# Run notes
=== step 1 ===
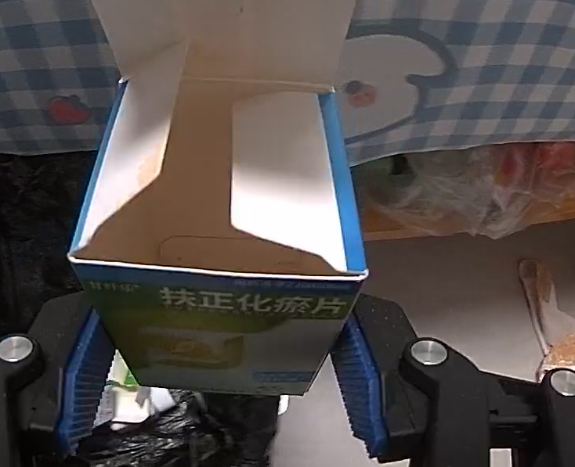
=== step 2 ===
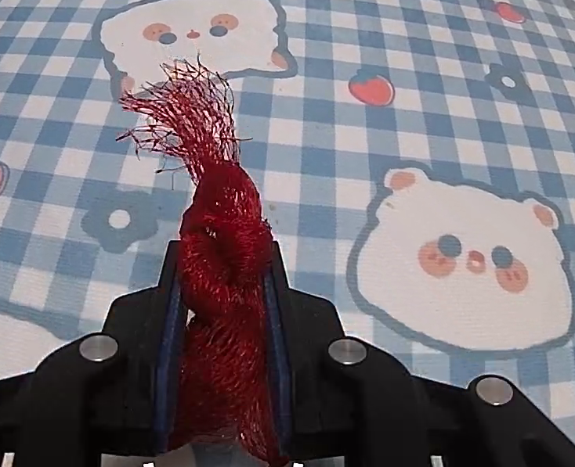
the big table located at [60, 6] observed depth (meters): 0.24
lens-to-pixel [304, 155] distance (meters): 0.21
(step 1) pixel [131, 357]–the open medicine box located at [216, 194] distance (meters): 0.05
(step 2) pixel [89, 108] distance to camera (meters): 0.21
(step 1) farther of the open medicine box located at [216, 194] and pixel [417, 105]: pixel [417, 105]
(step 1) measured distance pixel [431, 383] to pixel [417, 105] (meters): 0.20
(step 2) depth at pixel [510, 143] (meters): 0.22
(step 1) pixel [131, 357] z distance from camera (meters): 0.11
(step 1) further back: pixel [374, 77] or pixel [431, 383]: pixel [374, 77]
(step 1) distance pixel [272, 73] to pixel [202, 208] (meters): 0.03
